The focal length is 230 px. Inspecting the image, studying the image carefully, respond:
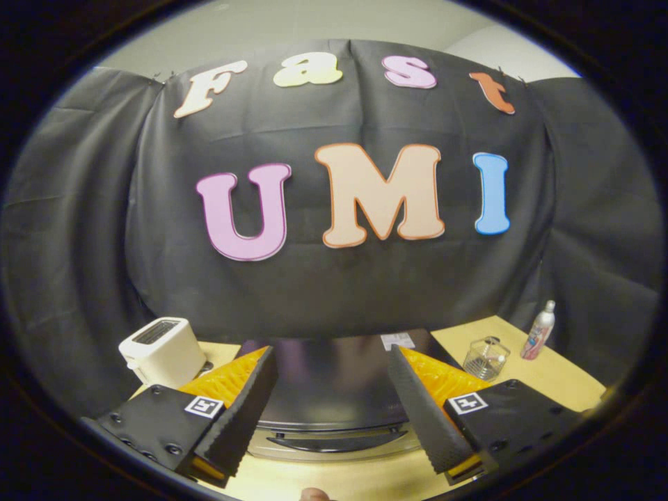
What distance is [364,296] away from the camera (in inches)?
25.92

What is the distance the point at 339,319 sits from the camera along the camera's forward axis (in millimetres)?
673

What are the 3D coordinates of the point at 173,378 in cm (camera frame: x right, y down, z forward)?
(-36.3, 32.3, 33.2)

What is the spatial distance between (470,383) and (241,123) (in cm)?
80.4

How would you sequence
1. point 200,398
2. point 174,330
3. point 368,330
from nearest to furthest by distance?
point 200,398, point 174,330, point 368,330

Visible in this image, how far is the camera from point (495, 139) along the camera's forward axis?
571 mm

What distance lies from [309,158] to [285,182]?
103 mm

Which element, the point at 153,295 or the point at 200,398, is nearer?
the point at 200,398

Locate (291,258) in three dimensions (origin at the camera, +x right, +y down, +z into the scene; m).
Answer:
(-0.119, 0.025, 0.635)

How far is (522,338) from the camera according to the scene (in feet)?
1.59

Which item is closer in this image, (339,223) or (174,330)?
(174,330)

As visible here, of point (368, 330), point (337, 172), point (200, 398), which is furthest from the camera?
point (368, 330)

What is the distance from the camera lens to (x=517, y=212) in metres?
0.62

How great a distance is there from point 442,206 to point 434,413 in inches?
26.05

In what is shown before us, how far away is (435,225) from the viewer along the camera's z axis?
619 millimetres

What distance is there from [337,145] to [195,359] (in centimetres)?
76.5

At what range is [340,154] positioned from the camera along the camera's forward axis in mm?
570

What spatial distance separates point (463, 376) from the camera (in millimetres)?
83

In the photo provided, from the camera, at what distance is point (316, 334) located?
0.68 meters

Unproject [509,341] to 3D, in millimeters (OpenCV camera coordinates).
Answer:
(546, 317, 498)

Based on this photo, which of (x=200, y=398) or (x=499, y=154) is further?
(x=499, y=154)

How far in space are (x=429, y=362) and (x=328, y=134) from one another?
2.137ft

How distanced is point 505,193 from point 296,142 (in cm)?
71.4
